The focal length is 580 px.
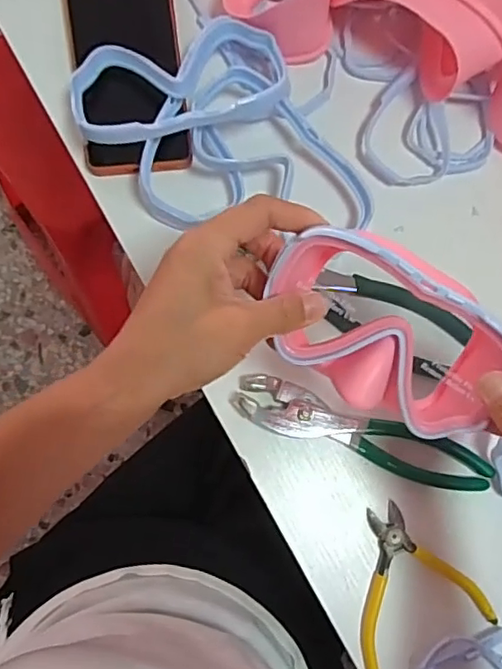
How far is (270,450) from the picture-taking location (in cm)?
42.3

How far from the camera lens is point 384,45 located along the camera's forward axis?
1.586 feet

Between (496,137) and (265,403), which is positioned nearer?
(265,403)

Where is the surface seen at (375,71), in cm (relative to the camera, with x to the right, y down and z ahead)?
(9.8, -20.2, 48.0)

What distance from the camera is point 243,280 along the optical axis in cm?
34.2

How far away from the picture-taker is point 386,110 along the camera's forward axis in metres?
0.468

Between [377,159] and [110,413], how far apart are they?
0.304m

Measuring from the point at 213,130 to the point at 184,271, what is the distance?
0.617 ft

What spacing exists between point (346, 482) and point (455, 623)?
137 millimetres

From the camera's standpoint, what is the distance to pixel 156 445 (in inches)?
25.85

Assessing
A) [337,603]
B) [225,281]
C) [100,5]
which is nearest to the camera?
[225,281]

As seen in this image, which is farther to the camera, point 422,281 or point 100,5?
point 100,5

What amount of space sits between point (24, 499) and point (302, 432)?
200 millimetres

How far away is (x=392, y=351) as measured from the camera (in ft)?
1.044

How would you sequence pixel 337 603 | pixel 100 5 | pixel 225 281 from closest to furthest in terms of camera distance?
pixel 225 281 < pixel 337 603 < pixel 100 5

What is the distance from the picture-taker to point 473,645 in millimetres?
400

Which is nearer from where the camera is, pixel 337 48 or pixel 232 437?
pixel 232 437

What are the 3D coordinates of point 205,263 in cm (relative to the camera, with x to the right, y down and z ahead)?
(-2.2, -3.3, 28.7)

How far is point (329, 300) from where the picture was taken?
44.6cm

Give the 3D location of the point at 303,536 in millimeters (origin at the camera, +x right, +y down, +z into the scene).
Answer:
(39, 152, 417)

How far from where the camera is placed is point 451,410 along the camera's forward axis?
0.348 meters

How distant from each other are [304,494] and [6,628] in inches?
11.10

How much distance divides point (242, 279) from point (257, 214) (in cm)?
5.2
